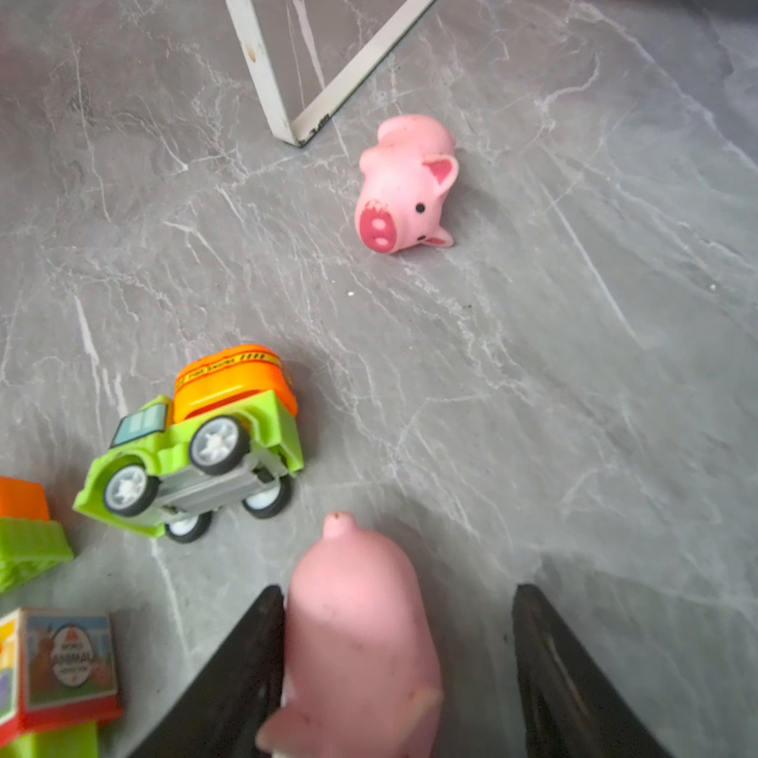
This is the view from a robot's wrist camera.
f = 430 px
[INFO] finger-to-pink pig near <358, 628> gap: 1.5 centimeters
